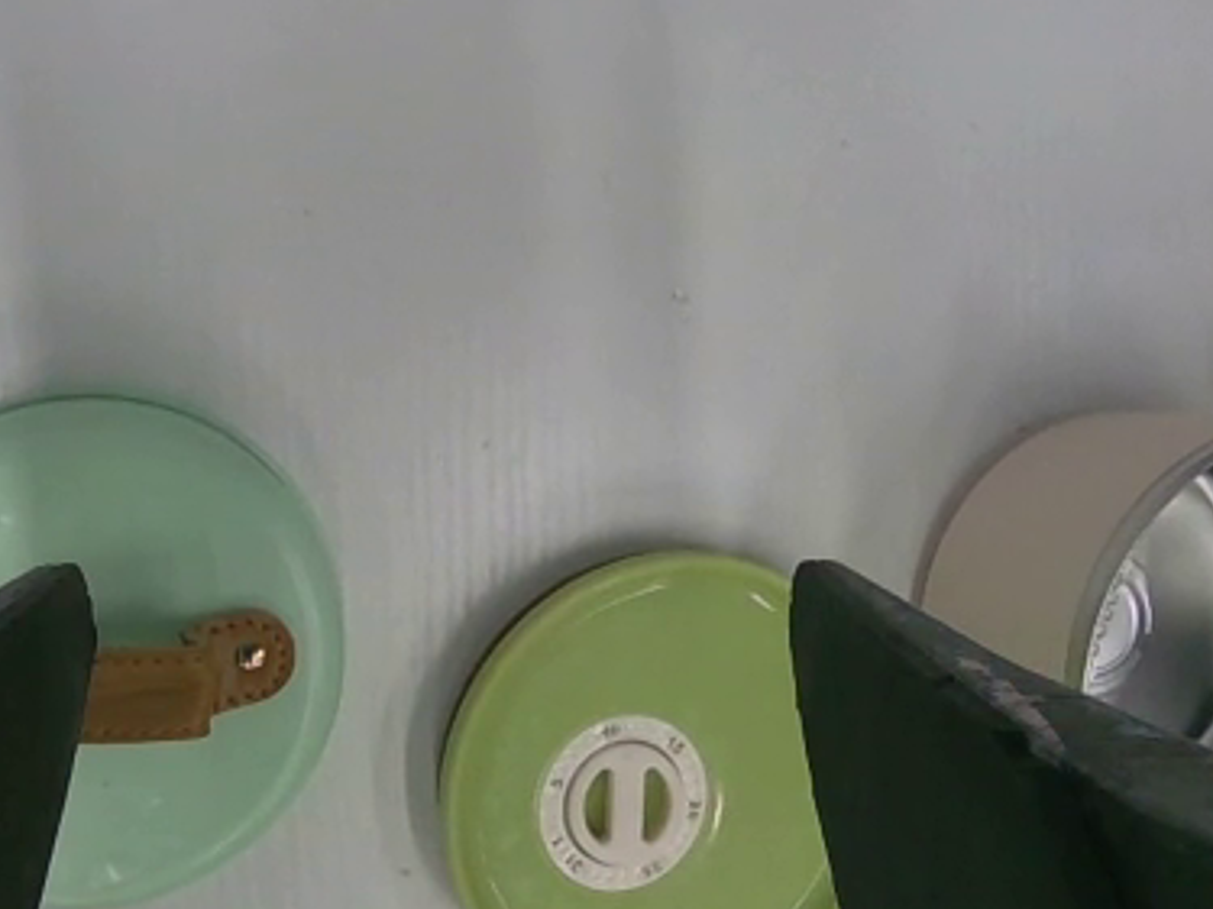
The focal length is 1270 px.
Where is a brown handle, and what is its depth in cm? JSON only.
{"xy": [150, 693], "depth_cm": 24.2}
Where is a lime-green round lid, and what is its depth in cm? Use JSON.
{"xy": [638, 865], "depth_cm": 30.1}
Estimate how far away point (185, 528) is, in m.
0.258
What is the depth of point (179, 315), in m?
0.273
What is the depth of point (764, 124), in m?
0.305
